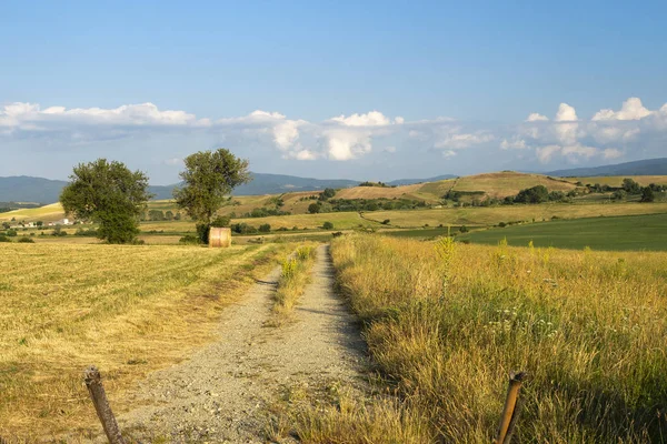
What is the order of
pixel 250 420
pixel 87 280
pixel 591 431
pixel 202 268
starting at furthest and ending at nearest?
pixel 202 268
pixel 87 280
pixel 250 420
pixel 591 431

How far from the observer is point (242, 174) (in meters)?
58.8

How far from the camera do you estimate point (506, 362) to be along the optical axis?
20.5ft

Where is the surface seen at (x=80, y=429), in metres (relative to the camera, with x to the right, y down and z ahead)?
(-2.89, 2.37, 5.65)

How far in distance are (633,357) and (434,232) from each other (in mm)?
67715

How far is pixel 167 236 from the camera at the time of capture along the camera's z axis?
70.8 meters

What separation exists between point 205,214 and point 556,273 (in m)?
45.7

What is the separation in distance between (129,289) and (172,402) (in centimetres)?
1112

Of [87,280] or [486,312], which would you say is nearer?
[486,312]

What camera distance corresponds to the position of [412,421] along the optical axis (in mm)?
4969

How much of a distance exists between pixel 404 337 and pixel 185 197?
49.4 meters

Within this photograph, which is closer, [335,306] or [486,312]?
[486,312]

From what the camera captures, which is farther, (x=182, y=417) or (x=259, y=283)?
(x=259, y=283)

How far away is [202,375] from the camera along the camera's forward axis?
7914 mm

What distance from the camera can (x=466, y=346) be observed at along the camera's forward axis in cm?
711

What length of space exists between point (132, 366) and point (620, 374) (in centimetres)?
729

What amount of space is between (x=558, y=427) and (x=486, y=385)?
946 mm

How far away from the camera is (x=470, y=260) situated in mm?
18766

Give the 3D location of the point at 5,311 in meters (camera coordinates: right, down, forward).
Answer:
(-8.52, 2.32, 12.83)

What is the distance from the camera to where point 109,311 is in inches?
488

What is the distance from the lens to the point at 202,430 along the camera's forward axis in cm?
555

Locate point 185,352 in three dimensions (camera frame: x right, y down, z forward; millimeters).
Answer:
(-2933, 2582, 9773)

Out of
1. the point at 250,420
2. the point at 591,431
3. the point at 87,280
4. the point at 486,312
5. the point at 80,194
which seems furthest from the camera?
the point at 80,194
